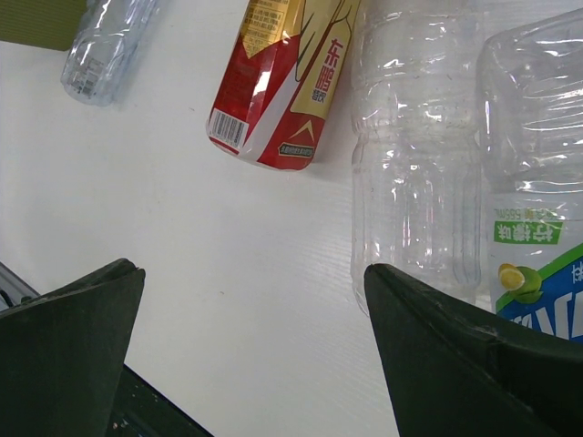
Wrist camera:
Looking at a transparency of this image from its reverse side, is the blue-labelled bottle near (577, 247) to the right or left? -> Left
After the red-and-gold bottle near (281, 82) and the blue-labelled bottle near (577, 247) trade places, the red-and-gold bottle near (281, 82) ends up on which side of where it started in the image, left or right? -> Right
